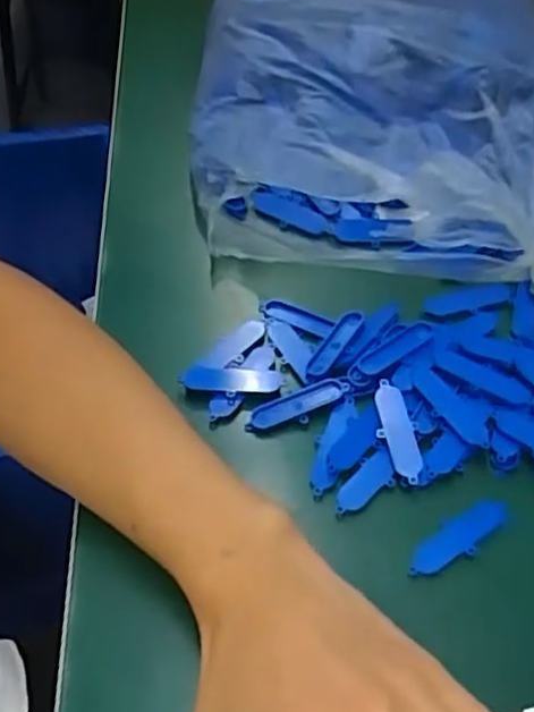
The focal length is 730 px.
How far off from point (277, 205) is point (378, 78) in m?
0.127

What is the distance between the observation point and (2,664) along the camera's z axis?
47.4 cm

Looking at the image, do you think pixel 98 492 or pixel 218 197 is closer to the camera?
pixel 98 492

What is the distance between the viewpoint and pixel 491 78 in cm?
51.2

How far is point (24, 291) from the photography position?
38.5cm

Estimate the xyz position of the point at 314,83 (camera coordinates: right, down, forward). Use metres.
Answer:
(0.035, -0.196, 0.539)

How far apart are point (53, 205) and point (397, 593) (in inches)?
30.97

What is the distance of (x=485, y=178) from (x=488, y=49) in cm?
15.4

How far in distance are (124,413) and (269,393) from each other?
0.288 ft

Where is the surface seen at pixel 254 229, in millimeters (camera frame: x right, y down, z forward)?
(-8, -85, 502)

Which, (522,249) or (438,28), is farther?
(438,28)

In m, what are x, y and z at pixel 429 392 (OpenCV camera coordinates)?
(0.088, 0.020, 0.389)

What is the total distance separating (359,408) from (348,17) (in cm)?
32.3

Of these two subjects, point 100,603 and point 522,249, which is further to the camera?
point 522,249

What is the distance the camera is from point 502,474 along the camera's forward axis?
14.54 inches

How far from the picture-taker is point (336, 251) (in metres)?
0.463

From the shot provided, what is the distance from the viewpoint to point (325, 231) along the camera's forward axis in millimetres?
492

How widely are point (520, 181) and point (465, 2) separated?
170mm

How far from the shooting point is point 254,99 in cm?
53.8

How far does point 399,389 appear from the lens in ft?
1.288

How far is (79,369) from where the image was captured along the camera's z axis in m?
0.361

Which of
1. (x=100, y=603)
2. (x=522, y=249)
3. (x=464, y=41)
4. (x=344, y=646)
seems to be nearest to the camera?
(x=344, y=646)

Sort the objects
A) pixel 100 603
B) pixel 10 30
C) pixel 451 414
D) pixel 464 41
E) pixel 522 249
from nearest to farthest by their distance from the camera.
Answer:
pixel 100 603
pixel 451 414
pixel 522 249
pixel 464 41
pixel 10 30
